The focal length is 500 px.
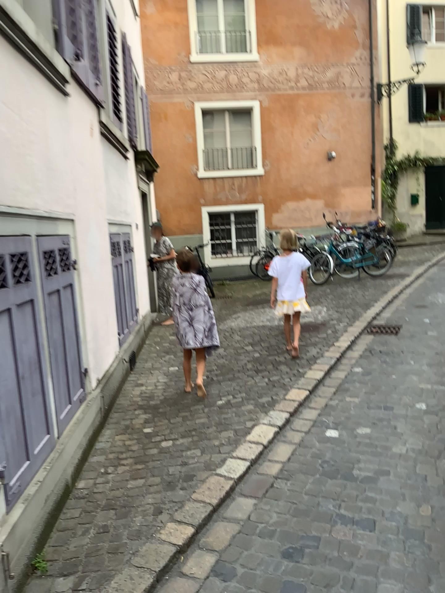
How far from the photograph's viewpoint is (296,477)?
2754 millimetres

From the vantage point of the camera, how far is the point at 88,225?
12.5ft

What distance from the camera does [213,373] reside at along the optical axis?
4.76m

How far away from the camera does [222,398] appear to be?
157 inches

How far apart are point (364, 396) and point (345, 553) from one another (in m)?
1.81

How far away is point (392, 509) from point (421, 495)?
0.69 ft

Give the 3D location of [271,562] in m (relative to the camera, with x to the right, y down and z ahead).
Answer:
(0.20, 1.15, 2.12)

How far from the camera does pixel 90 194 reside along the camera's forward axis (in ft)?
12.9

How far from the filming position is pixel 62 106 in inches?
128

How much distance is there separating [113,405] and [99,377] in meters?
0.38

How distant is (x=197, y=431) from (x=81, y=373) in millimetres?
892

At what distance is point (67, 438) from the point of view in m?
2.79

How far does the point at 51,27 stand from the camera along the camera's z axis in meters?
2.96

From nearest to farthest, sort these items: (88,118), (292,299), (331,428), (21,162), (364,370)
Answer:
(21,162), (331,428), (88,118), (364,370), (292,299)

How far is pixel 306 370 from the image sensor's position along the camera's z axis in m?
4.43

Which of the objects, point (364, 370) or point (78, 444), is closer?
point (78, 444)

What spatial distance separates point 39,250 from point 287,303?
282 cm

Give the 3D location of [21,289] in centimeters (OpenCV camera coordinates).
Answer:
(-98, -3, 240)

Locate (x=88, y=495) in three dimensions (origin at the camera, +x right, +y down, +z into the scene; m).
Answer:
(-0.74, 1.10, 2.71)

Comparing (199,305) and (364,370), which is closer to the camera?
(199,305)

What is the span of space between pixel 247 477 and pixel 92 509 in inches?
33.5

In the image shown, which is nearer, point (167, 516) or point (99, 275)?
point (167, 516)

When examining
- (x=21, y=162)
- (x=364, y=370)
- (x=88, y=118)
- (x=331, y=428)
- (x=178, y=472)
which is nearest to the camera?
(x=21, y=162)
